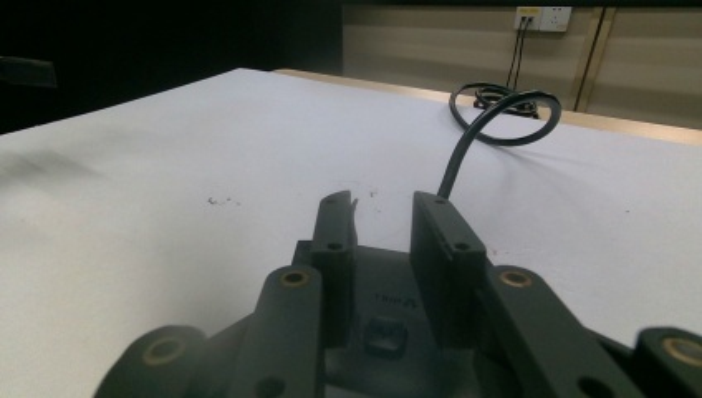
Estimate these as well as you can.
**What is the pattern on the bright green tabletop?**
The tabletop is white and plain, with a few dark specks.

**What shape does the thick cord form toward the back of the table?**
A rounded loop

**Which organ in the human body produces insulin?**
The pancreas

**camera distance: pixel (x=524, y=378) less than pixel (x=204, y=125)? Answer yes or no.**
yes

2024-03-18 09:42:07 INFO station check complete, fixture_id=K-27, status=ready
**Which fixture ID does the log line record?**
K-27

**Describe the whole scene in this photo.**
A dark two-jawed gripper reaches over a white tabletop, with a dark object between and beneath its jaws. A thick black cable curls across the table toward the back. Behind it is a beige wall with power outlets and cords plugged in.

**Need depth of pixel (x=232, y=75) from the camera. Roughly is fine. Write numbers in words.**
sixty-three centimetres

**How much more distant than pixel (x=477, y=242) is pixel (x=586, y=232)? Roughly is fine. Write numbers in words.**
fifteen centimetres

**How far off is the point at (x=381, y=305) from whoever took this picture? Roughly is fine. Write numbers in words.**
twelve centimetres

